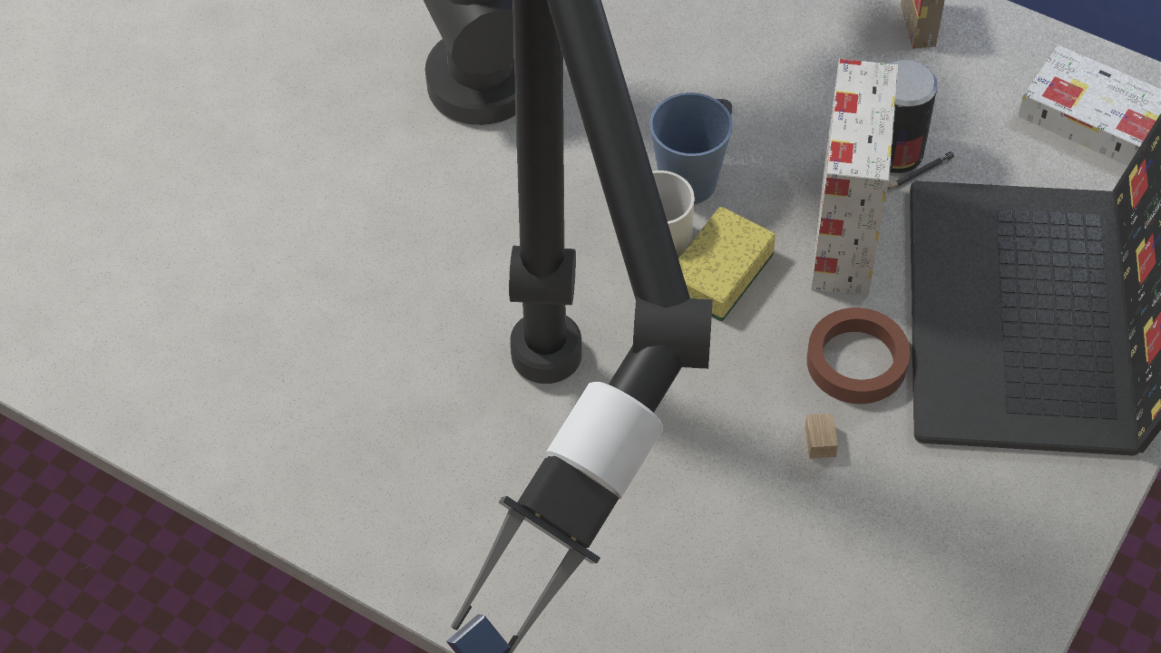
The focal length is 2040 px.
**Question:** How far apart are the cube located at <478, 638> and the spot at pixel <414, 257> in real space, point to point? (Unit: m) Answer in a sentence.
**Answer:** The distance separating the cube located at <478, 638> and the spot at pixel <414, 257> is roughly 0.73 m.

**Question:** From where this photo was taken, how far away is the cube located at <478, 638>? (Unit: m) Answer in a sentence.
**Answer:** Relative to the camera, the cube located at <478, 638> sits at a depth of 1.57 m.

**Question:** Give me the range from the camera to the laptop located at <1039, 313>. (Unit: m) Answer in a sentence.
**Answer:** The laptop located at <1039, 313> sits 2.15 m from the camera.

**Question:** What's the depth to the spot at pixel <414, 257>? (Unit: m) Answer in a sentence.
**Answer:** Judging by eye, the spot at pixel <414, 257> is 2.22 m from the camera.

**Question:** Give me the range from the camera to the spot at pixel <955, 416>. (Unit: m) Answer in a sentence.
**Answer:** The camera is separated from the spot at pixel <955, 416> by 2.08 m.

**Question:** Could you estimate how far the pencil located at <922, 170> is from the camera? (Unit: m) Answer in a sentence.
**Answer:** In this image, the depth of the pencil located at <922, 170> is roughly 2.27 m.

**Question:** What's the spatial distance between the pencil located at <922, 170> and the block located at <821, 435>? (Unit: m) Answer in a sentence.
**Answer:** Measured point to point, the pencil located at <922, 170> and the block located at <821, 435> are 0.38 m apart.

